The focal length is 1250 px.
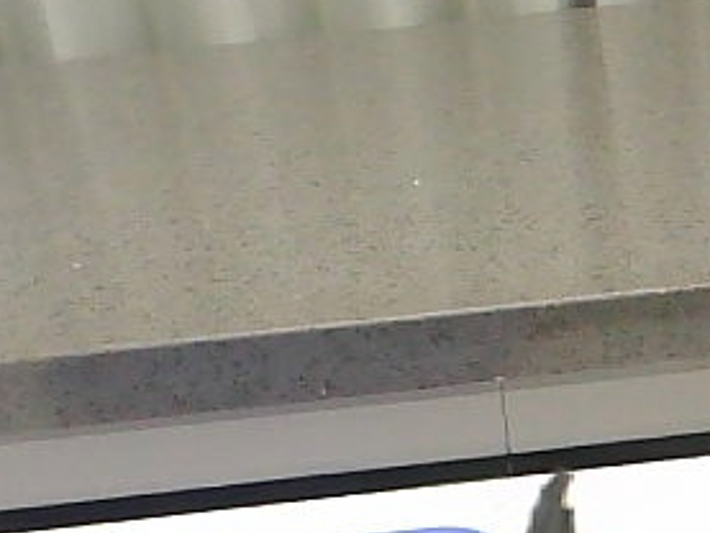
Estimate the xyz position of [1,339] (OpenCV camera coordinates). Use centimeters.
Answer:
(-16.8, 3.6, 63.4)

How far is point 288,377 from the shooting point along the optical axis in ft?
1.988

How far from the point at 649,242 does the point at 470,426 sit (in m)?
0.133

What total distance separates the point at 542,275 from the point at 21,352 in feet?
0.816

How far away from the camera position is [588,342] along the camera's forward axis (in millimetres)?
592

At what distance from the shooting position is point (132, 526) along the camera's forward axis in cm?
63.6

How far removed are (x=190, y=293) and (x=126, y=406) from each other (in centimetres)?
7.1

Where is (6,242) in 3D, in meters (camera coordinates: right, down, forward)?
(-0.199, -0.013, 0.766)

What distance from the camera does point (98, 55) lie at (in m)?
1.235

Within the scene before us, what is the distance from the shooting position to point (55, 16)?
1.210 m

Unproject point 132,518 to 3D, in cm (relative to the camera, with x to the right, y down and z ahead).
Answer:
(-11.1, 12.7, 64.9)

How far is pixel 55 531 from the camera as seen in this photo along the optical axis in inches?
25.24

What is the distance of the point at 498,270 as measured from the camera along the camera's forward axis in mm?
631

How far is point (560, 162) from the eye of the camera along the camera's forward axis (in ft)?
2.556

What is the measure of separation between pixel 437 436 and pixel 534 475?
5.4 centimetres

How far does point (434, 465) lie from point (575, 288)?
11.8cm

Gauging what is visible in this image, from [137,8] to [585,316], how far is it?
0.775 m

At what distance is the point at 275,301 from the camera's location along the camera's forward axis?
0.630 m
